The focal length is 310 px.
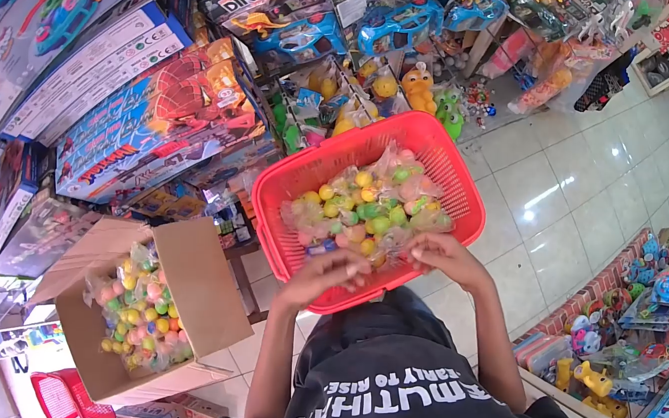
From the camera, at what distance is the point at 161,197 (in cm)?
69.6

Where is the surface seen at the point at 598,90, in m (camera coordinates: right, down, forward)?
(1.316, -0.636, 1.043)

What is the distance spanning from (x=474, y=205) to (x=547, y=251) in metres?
1.172

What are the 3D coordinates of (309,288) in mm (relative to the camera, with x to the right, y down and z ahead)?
(-37, 113, 429)

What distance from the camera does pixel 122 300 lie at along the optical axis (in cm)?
69.8

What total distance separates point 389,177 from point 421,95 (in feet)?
1.175

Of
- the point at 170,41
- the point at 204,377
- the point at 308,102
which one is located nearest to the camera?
the point at 170,41

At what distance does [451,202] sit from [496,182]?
3.128ft

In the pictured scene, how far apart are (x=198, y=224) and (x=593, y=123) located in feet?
7.378

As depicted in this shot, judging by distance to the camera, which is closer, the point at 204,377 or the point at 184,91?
the point at 184,91

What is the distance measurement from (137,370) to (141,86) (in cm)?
74.9

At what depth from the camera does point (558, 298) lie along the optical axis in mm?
1266

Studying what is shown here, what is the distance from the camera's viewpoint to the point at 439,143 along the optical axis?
23.01 inches

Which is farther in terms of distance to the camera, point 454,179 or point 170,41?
point 454,179

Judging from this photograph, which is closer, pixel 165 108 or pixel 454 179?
pixel 165 108

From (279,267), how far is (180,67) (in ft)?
1.242

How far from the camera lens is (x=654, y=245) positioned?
1.128m

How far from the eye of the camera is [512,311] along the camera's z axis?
1264mm

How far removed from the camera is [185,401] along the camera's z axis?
4.186 ft

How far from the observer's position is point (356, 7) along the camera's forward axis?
15.59 inches

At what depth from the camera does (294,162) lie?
0.580m

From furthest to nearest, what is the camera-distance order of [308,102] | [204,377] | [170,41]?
[308,102] → [204,377] → [170,41]

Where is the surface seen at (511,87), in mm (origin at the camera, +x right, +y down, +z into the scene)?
(967, -699, 1414)
